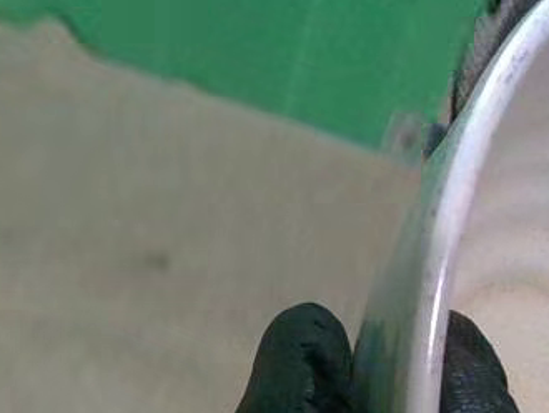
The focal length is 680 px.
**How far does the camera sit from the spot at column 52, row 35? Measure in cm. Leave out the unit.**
41.6

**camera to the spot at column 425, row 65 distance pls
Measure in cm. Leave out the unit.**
37.0

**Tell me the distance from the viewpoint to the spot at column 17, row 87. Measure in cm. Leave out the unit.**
37.2

